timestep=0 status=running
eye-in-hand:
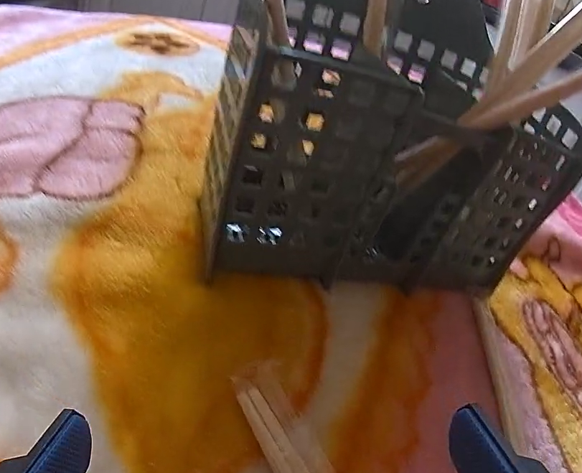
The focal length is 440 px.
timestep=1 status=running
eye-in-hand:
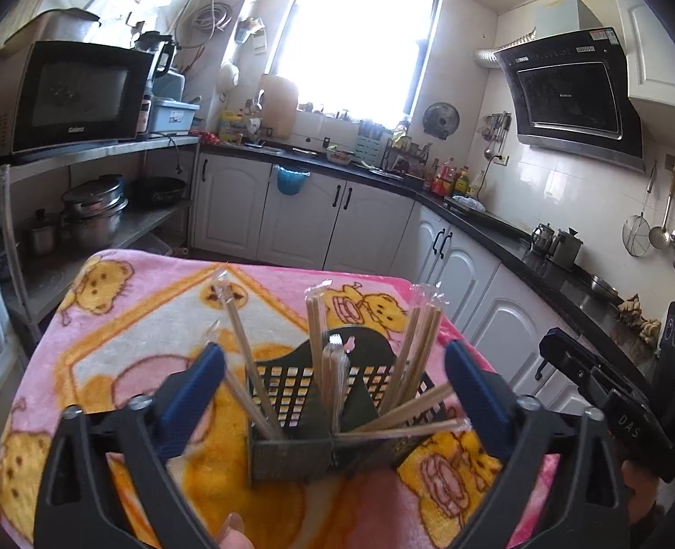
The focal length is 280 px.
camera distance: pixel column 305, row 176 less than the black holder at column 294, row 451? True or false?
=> False.
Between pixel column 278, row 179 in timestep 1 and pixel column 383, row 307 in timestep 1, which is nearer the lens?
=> Pixel column 383, row 307 in timestep 1.
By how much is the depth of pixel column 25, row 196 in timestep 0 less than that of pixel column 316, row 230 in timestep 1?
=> 135.7 cm.
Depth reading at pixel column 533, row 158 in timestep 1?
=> 123.0 cm.
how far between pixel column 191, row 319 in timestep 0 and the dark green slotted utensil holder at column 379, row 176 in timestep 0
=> 9.7 cm.
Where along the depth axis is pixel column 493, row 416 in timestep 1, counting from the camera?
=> 6.8 cm.
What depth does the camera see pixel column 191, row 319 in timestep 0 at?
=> 17.6 cm.
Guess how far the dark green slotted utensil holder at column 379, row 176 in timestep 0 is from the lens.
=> 17.8 cm.
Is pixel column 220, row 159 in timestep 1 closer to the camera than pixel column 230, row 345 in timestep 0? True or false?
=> False.
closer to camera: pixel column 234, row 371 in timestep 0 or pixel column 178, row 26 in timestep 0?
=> Pixel column 234, row 371 in timestep 0.
